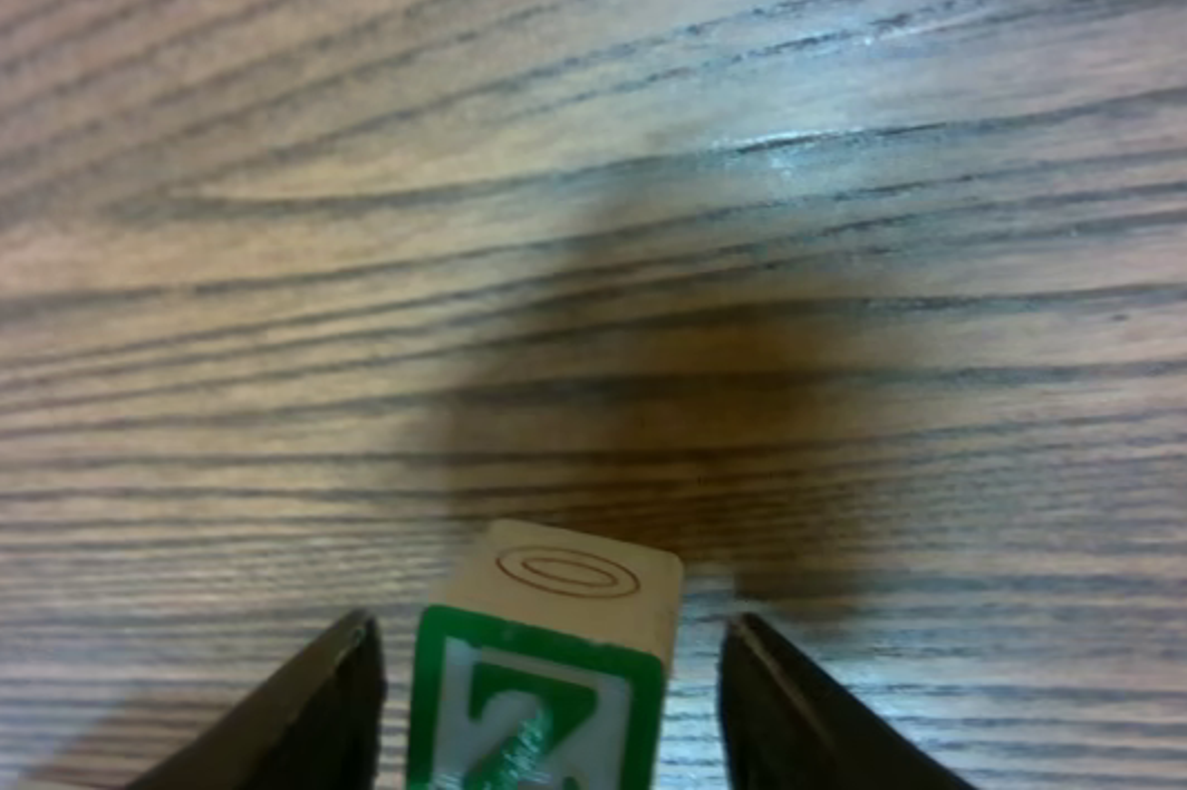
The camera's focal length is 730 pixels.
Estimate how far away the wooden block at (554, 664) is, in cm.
8.2
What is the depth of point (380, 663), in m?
0.10
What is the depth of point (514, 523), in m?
0.11
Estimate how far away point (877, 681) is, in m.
0.10
